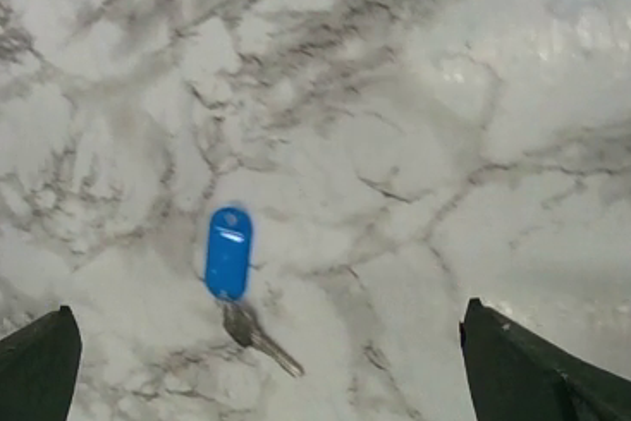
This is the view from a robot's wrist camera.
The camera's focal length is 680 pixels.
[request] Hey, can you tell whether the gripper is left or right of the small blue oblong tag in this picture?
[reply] right
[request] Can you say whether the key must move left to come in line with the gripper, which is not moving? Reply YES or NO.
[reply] NO.
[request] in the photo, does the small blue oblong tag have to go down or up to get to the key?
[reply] down
